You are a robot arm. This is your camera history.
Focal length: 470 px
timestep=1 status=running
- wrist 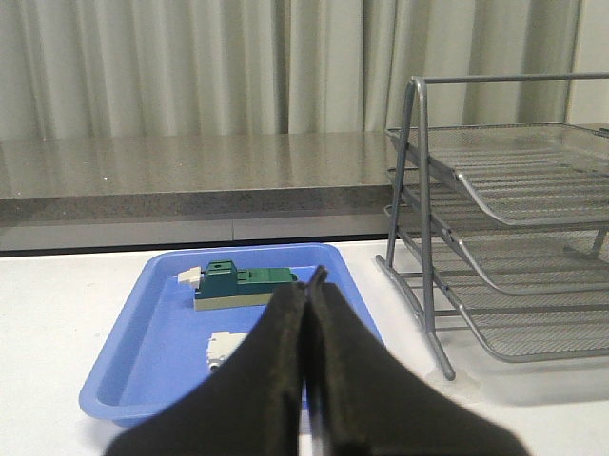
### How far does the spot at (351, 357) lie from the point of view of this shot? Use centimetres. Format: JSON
{"value_cm": 8.3}

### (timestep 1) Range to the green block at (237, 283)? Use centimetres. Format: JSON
{"value_cm": 55.1}

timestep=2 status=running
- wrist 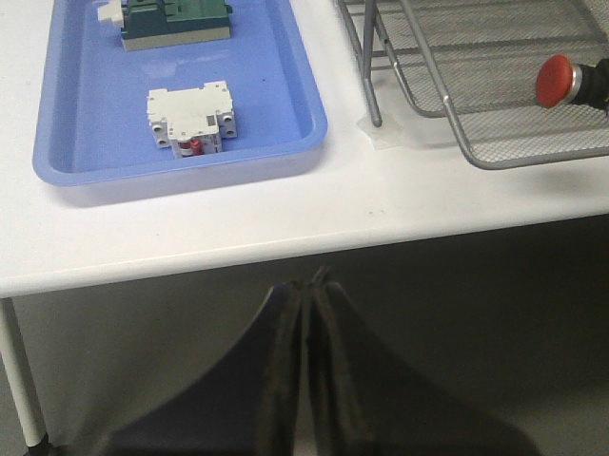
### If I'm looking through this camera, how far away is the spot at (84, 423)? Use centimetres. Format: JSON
{"value_cm": 101.7}

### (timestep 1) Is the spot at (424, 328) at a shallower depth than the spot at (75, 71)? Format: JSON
{"value": true}

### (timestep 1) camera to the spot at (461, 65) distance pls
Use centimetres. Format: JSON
{"value_cm": 111.7}

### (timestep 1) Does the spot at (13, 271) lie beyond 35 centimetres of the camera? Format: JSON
{"value": true}

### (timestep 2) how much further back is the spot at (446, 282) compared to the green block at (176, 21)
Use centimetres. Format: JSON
{"value_cm": 64.1}

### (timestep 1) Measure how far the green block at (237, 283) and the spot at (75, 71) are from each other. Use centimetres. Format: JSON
{"value_cm": 86.6}

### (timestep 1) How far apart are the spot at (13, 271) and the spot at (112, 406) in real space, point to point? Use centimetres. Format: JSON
{"value_cm": 41.9}

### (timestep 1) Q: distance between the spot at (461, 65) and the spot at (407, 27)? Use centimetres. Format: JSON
{"value_cm": 15.8}

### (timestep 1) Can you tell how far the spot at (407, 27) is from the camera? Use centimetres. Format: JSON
{"value_cm": 109.3}

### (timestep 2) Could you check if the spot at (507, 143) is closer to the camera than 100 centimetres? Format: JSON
{"value": true}

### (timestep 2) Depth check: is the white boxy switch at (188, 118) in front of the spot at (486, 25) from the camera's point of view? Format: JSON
{"value": true}

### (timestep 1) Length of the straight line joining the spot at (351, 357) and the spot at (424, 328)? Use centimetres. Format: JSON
{"value_cm": 43.9}

